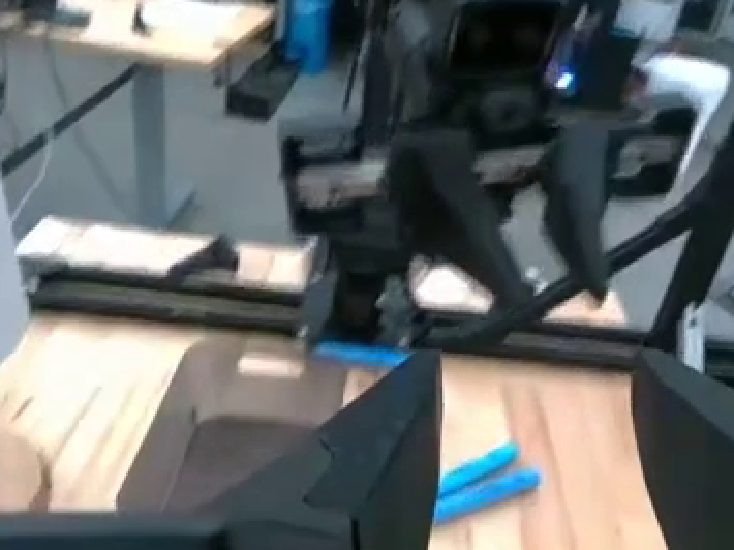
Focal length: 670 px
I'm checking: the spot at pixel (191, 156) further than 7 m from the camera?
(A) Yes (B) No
B
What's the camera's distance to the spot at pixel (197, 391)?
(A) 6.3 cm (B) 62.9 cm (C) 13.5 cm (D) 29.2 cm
B
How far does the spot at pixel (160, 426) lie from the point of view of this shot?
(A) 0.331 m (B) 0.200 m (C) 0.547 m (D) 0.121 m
C
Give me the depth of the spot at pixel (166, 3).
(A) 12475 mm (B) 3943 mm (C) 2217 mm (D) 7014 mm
C
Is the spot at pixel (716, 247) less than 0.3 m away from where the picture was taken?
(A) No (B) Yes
A
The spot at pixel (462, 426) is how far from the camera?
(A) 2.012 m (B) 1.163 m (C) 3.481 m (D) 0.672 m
D
